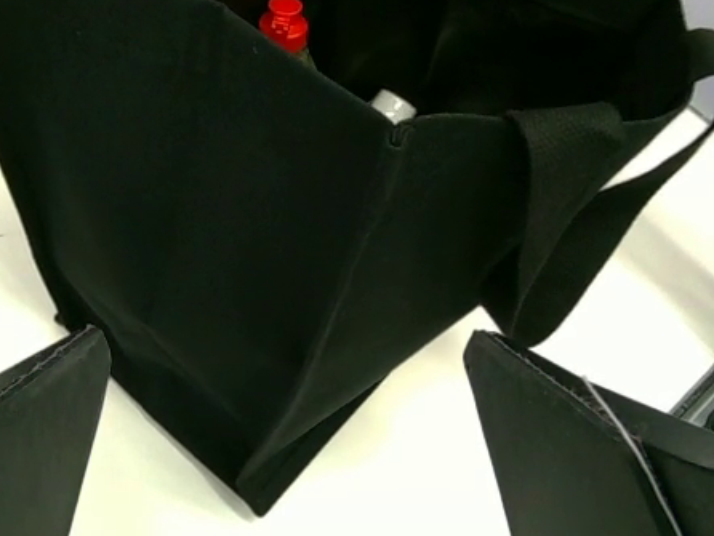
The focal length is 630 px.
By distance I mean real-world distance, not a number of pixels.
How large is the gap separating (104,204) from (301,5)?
182 millimetres

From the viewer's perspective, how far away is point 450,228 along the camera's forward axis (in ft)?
0.826

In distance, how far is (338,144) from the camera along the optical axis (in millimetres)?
204

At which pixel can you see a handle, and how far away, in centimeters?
(585, 197), 25.0 centimeters

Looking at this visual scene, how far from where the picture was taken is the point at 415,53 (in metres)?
0.392

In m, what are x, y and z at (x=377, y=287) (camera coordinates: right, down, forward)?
(0.007, 0.008, 0.253)

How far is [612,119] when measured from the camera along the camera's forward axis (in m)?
0.215

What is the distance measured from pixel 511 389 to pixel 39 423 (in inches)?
3.50

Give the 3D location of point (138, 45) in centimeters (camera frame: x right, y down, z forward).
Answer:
(-8.0, -8.1, 22.1)

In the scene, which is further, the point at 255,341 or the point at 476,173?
the point at 255,341

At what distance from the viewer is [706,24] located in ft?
2.512

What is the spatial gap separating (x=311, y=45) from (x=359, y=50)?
3.7 cm

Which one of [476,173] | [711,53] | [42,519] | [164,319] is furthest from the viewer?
[164,319]

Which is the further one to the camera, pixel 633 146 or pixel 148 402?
pixel 148 402

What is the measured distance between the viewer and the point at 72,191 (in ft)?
0.954

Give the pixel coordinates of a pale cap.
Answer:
(393, 106)

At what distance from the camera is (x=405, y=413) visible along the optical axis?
468 mm

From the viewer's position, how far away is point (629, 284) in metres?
0.585

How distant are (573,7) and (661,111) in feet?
0.281
